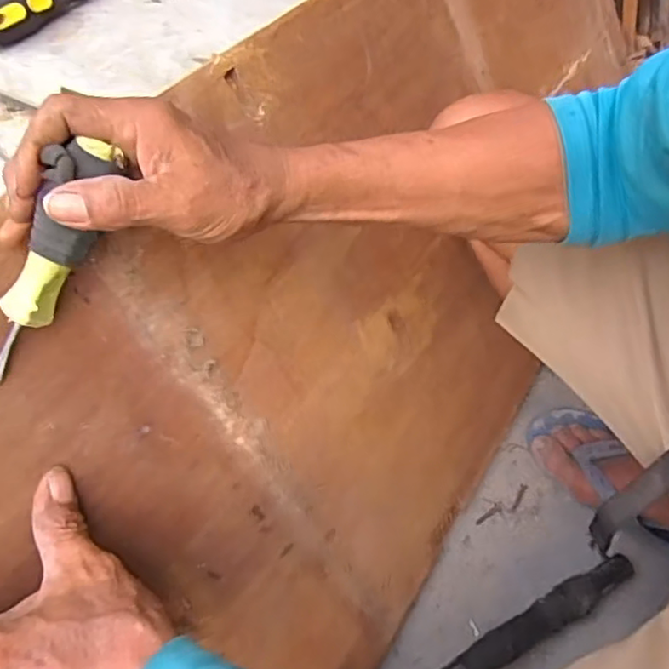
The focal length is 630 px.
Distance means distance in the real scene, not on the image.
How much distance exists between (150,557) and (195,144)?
26.0 centimetres

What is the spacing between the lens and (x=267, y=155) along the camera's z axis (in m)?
0.35

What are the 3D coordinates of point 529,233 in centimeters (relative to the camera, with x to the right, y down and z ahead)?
(12.7, -6.7, 40.1)

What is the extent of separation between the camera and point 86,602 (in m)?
0.32

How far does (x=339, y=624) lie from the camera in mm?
538

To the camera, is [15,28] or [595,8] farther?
[595,8]

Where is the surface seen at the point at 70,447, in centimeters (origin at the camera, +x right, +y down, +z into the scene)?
(-15.4, 6.3, 37.8)

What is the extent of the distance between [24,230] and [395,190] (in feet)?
0.68

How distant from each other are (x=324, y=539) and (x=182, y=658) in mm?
226

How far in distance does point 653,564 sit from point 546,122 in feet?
1.56

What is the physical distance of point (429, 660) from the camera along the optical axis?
58.9 cm

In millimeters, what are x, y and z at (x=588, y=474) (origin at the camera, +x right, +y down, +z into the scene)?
(262, 140, 661)

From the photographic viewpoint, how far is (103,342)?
388 mm

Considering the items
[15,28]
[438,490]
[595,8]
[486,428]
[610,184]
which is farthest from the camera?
[595,8]

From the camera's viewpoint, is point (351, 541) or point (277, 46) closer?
point (277, 46)

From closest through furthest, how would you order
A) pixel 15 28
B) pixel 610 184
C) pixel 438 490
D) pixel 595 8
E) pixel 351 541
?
pixel 610 184 → pixel 15 28 → pixel 351 541 → pixel 438 490 → pixel 595 8

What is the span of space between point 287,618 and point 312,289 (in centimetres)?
25.0

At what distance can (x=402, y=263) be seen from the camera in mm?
577

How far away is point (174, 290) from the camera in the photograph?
16.35 inches

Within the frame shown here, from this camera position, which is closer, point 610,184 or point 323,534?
point 610,184

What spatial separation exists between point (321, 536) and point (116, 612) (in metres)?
0.22

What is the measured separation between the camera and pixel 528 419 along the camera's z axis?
734 millimetres

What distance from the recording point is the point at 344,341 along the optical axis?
0.53m
